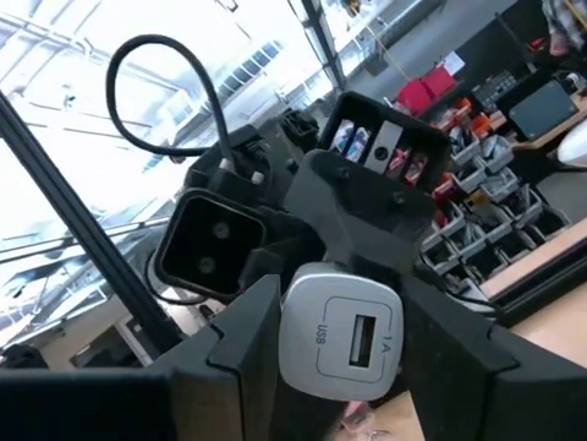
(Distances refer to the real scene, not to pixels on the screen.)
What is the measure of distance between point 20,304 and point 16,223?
97.0 cm

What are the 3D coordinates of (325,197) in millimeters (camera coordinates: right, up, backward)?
(12, 9, -152)

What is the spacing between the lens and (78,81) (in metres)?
3.04

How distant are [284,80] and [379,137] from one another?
14.546ft

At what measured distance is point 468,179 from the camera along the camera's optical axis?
6.447 ft

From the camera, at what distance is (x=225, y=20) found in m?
3.45

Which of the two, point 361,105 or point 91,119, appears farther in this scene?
point 91,119

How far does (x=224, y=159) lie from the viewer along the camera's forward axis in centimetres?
24.0

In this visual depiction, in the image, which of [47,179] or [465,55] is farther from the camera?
[465,55]

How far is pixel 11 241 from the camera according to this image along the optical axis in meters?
3.76

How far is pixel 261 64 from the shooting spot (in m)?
4.07

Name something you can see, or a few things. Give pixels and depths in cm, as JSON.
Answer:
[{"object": "white charger", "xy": [341, 333], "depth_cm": 9.2}]

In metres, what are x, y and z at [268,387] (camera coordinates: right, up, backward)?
(-0.005, -0.035, -0.082)

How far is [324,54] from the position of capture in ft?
13.65

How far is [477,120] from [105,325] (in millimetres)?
4153

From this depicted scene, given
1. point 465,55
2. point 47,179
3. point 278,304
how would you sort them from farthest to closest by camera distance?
1. point 465,55
2. point 47,179
3. point 278,304

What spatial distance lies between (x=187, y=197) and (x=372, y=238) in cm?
10.4

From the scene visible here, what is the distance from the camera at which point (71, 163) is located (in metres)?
3.51
